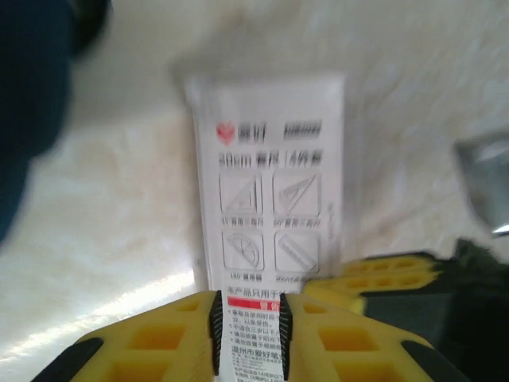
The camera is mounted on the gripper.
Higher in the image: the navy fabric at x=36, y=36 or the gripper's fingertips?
the navy fabric at x=36, y=36

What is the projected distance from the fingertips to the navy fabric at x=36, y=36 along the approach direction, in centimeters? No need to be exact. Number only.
9

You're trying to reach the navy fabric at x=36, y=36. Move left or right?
left

